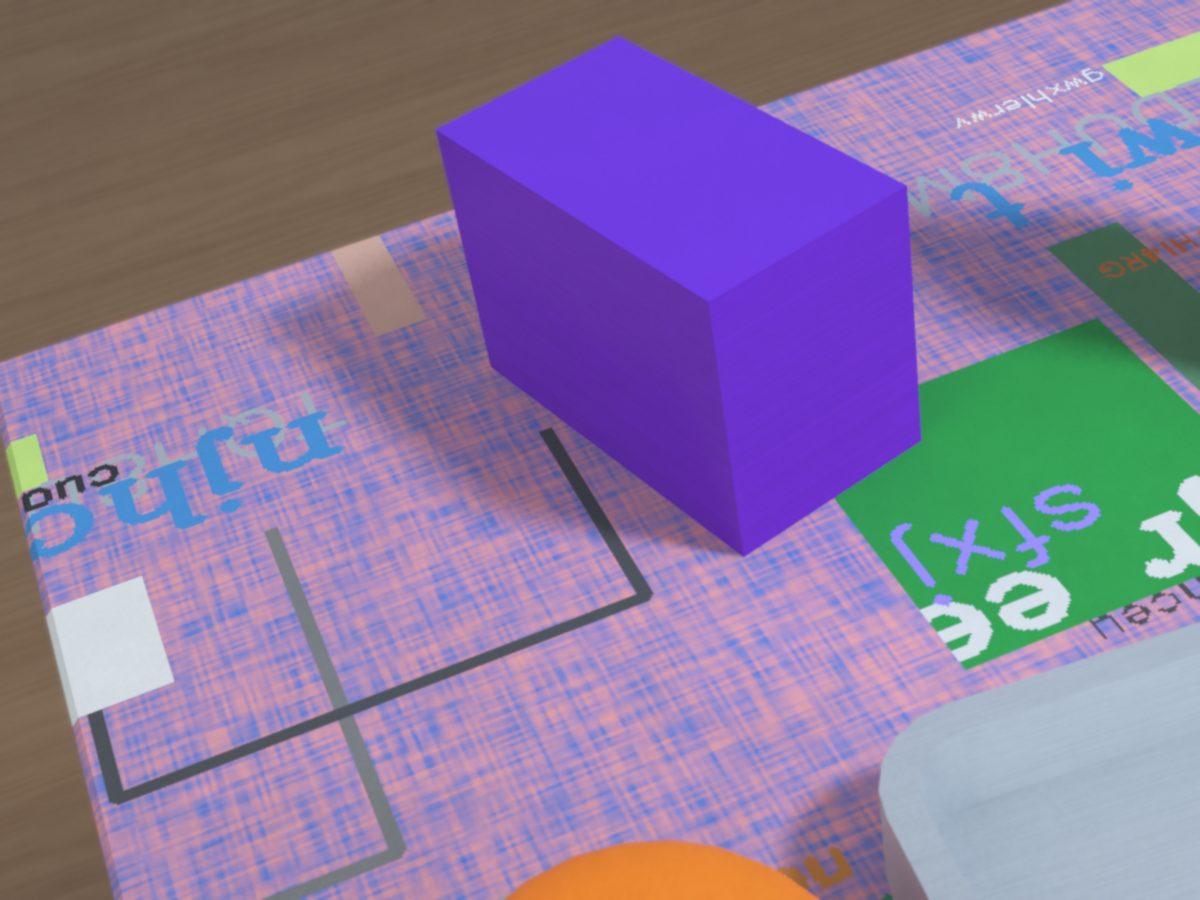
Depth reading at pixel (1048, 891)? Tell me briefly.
Looking through the camera, pixel (1048, 891) is about 0.368 metres away.
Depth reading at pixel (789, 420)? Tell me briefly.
Looking through the camera, pixel (789, 420) is about 0.439 metres away.
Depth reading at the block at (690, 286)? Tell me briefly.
Looking through the camera, the block at (690, 286) is about 0.410 metres away.
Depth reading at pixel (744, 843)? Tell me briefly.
Looking through the camera, pixel (744, 843) is about 0.390 metres away.
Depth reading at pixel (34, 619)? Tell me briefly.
Looking through the camera, pixel (34, 619) is about 1.659 metres away.
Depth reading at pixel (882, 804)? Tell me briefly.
Looking through the camera, pixel (882, 804) is about 0.361 metres away.
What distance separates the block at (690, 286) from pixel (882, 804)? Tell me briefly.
The distance from the block at (690, 286) to pixel (882, 804) is 0.114 metres.
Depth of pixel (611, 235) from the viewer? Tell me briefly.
Pixel (611, 235) has a depth from the camera of 0.428 metres.
